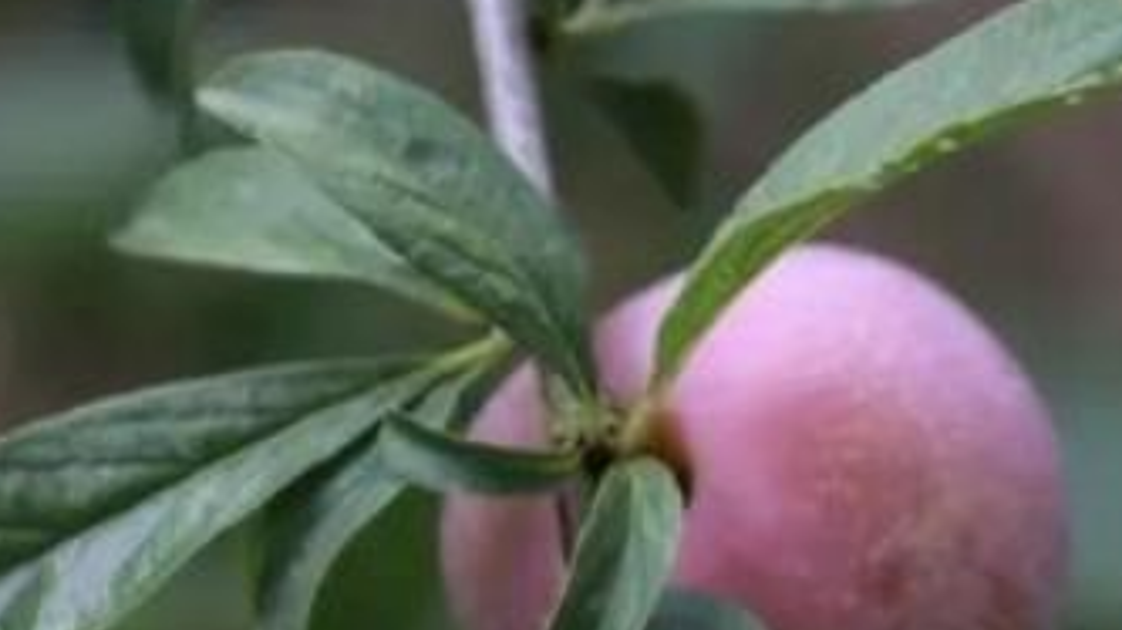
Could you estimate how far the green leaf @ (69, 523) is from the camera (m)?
about 0.508 meters
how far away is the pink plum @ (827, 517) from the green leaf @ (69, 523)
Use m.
about 0.057 meters
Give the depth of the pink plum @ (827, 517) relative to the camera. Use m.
about 0.525 meters
